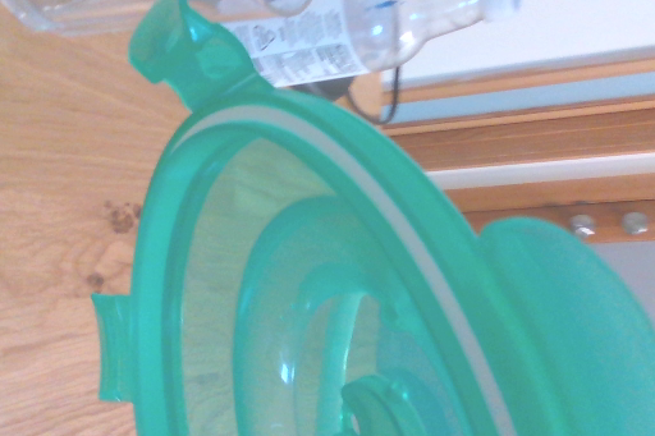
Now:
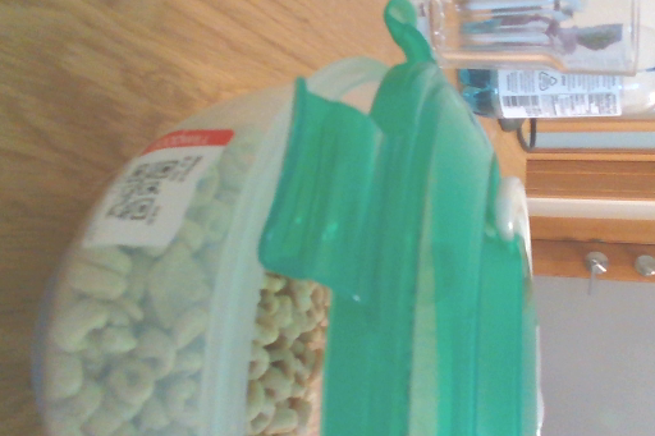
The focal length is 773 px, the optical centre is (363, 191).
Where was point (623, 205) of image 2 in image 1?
[602, 161]
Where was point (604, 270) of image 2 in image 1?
[590, 233]
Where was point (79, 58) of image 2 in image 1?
out of view
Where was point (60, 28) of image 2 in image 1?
out of view
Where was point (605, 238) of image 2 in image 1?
[591, 199]
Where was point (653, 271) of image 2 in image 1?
[642, 229]
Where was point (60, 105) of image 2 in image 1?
out of view
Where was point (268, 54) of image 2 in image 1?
out of view
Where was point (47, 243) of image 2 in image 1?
out of view
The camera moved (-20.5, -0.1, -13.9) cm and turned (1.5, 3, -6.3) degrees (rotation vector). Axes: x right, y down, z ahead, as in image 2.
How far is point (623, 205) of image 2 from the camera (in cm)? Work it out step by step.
In image 1: (602, 161)
Lens distortion: small
With the camera's turn undone = (602, 161) rotated by (-1.5, -3, 6.3) degrees = (559, 205)
Shift in x = 559 - 623 = -64 px
Pixels from centre = 559 - 363 = 196 px
Depth = (focal length * move right - pixels from centre * move ahead) / shift = (773 * (-20.5) - 196 * (-13.9)) / (-64) = (-15846.5 - (-2724.4)) / (-64) = -13122.1 / (-64) = 205.0 cm
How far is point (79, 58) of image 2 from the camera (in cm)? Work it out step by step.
In image 1: out of view, so can't triangulate
Estimated depth ~ 22.6 cm
